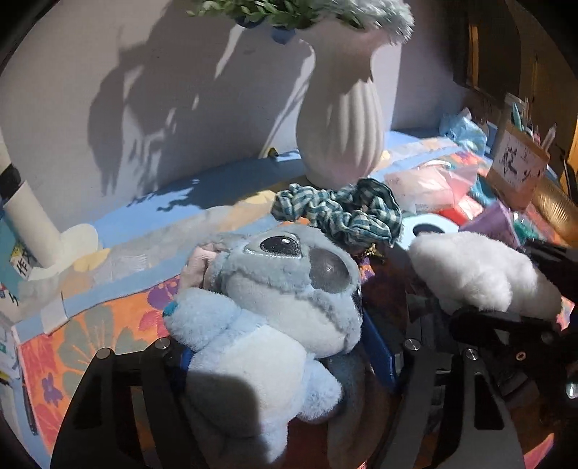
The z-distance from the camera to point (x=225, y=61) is 189 millimetres.
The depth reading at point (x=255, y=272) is 86 millimetres.
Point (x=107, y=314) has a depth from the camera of 119 millimetres.
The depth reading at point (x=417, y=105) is 373 millimetres.
